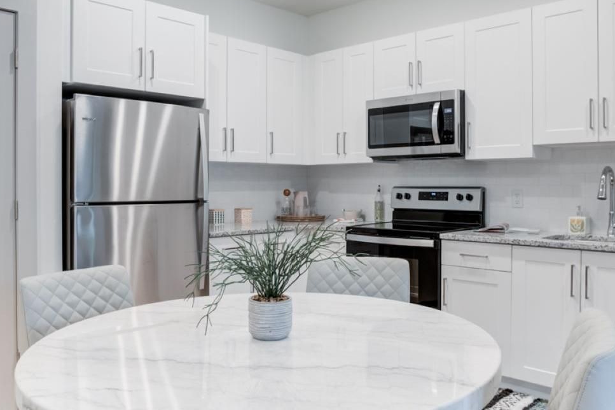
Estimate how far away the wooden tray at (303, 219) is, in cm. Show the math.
Edge pixels: (275, 219), (326, 218)
Real size: about 39.2 cm
Size in pixels = sqrt((326 - 275)^2 + (219 - 218)^2) = 51 px
Focal length: about 580 px
Depth = focal length * real size / size in pixels = 580 * 39.2 / 51 = 445.8 cm
